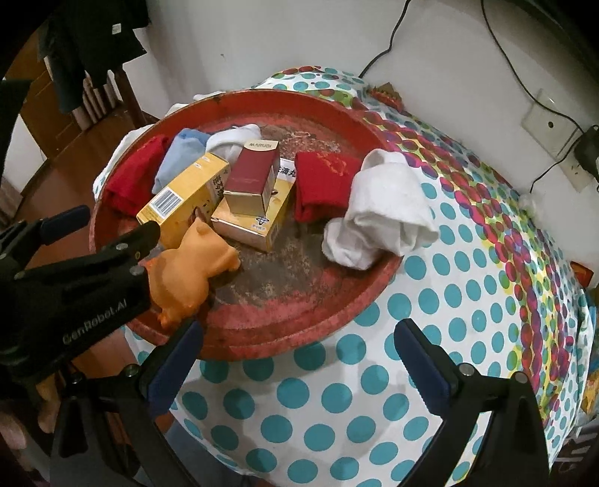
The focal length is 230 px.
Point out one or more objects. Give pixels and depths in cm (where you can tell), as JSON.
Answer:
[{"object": "orange rubber toy", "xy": [195, 266], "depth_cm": 16.1}, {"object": "round red tray", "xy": [300, 330]}, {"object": "polka-dot cloth", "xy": [449, 300], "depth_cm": 19.6}]

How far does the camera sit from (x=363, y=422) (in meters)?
0.148

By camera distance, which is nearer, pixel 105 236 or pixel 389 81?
pixel 105 236

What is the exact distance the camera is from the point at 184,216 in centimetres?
18.1

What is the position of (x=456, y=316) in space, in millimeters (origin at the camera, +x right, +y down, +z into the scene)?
(162, 63, 189)

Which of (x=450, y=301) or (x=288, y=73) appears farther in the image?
(x=288, y=73)

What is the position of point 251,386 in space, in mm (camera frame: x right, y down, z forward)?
(-37, 104, 159)

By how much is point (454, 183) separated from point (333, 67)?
333mm

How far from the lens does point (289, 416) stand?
0.491 feet

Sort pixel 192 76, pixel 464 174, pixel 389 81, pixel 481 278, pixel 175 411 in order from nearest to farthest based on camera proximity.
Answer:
1. pixel 175 411
2. pixel 481 278
3. pixel 464 174
4. pixel 389 81
5. pixel 192 76

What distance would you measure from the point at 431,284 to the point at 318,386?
145 mm

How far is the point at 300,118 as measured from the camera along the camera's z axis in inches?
11.49

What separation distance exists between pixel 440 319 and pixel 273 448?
0.623 feet

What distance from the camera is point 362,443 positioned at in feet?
0.454

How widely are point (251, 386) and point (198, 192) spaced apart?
16.7cm

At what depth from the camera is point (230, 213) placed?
190mm

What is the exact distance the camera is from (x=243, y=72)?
51.9cm

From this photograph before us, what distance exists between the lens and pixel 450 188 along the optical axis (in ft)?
0.864
